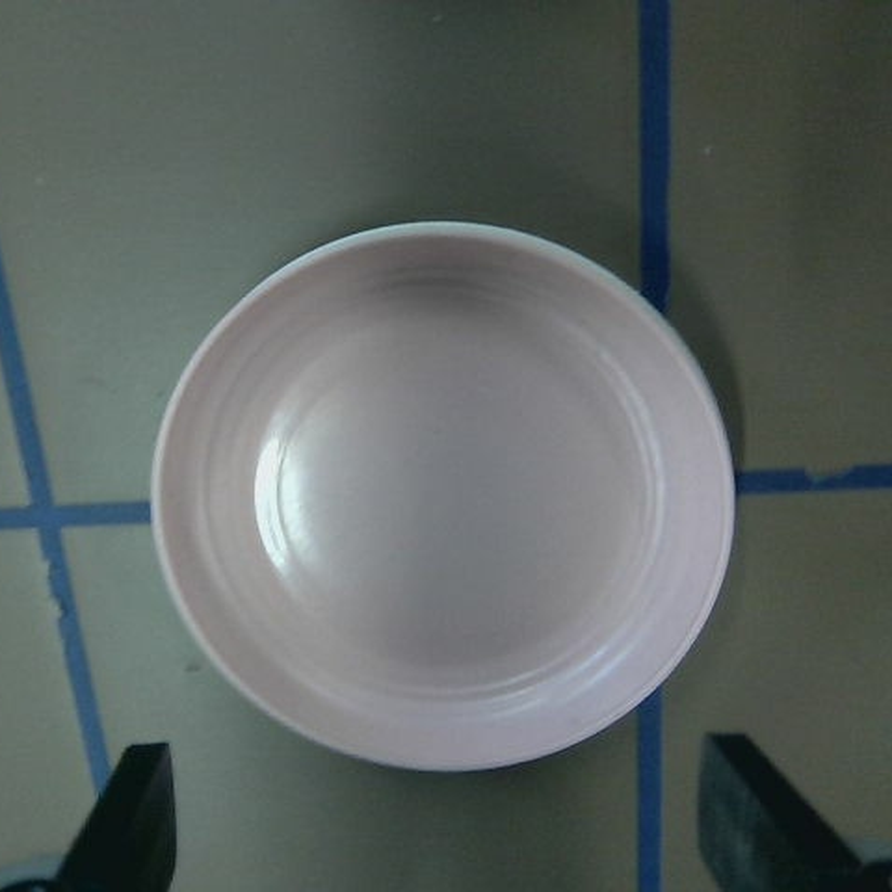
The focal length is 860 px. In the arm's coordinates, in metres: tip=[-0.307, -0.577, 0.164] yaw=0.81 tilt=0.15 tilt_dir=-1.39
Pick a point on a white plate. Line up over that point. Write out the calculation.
White plate: at (443, 484)
Where the gripper would land: (437, 494)
Offset right in the image ~ 0.002 m
Offset up in the image ~ 0.003 m
Image right, in the arm's axes = (cos(yaw), sin(yaw)) = (cos(0.81), sin(0.81)) = (0.689, 0.724)
Image up, in the arm's axes = (-sin(yaw), cos(yaw)) = (-0.724, 0.689)
Move = offset right * image right + offset up * image up = 0.002 * (0.689, 0.724) + 0.003 * (-0.724, 0.689) = (-0.001, 0.004) m
Goal = tip + move = (-0.307, -0.577) + (-0.001, 0.004) = (-0.308, -0.573) m
Length of the move = sqrt((-0.001)**2 + 0.004**2) = 0.004 m
Lined up before moving (within 0.02 m)? 0.004 < 0.02, so yes
